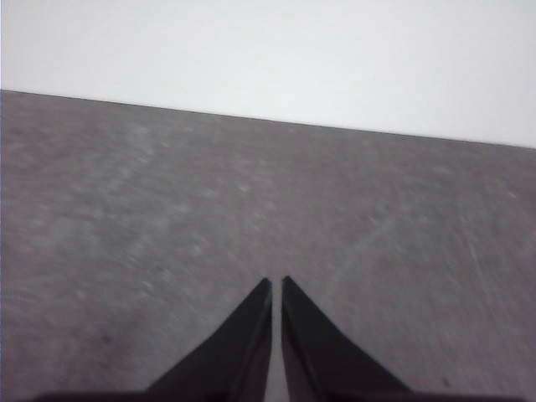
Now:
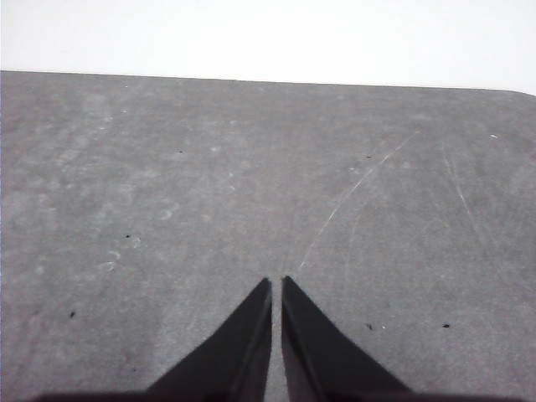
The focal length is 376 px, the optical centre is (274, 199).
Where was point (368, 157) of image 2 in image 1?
[388, 207]
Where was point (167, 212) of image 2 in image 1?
[197, 248]
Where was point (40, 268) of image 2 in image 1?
[82, 293]
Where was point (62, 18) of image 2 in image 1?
[116, 54]
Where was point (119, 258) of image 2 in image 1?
[152, 290]
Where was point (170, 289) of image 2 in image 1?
[194, 323]
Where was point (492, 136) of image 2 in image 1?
[511, 196]
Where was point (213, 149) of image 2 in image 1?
[242, 189]
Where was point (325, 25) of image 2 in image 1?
[356, 76]
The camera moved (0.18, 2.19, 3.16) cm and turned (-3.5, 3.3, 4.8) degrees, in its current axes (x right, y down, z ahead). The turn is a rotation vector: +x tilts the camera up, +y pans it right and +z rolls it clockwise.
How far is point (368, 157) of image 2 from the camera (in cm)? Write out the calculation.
Same point in image 1: (388, 207)
Lens distortion: small
With the camera's turn undone = (388, 207) rotated by (3.5, -3.3, -4.8) degrees = (364, 176)
Shift in y = 176 - 157 = 19 px
Pixels from centre = 176 - 199 = -23 px
Depth = (focal length × move down - pixels from centre × move ahead) / shift = (376 × 2.19 - (-23) × 3.16) / 19 = (823.44 - (-72.68)) / 19 = 896.12 / 19 = 47.2 cm
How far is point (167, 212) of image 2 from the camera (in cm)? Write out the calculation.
Same point in image 1: (197, 248)
Lens distortion: small
With the camera's turn undone = (197, 248) rotated by (3.5, -3.3, -4.8) degrees = (178, 233)
Shift in y = 233 - 212 = 21 px
Pixels from centre = 233 - 199 = 34 px
Depth = (focal length × move down - pixels from centre × move ahead) / shift = (376 × 2.19 - 34 × 3.16) / 21 = (823.44 - 107.44) / 21 = 716 / 21 = 34.1 cm
